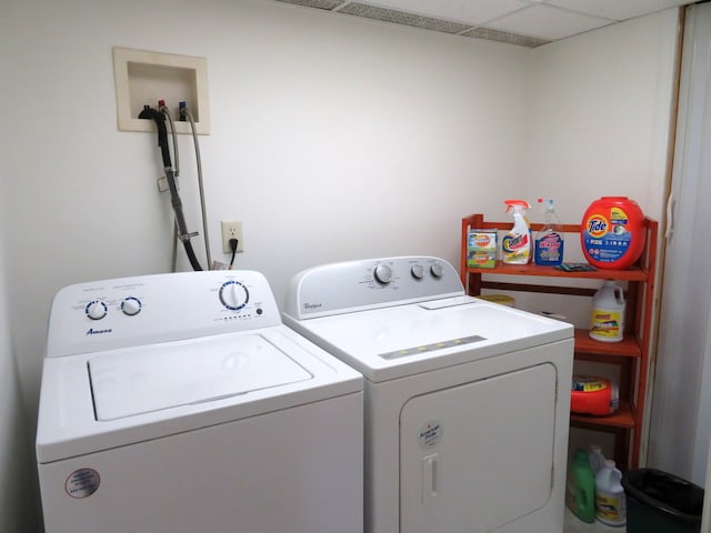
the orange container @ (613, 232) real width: 0.8 feet
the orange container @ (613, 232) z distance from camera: 7.2 feet
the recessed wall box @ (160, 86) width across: 0.9 feet
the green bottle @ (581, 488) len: 0.8 feet
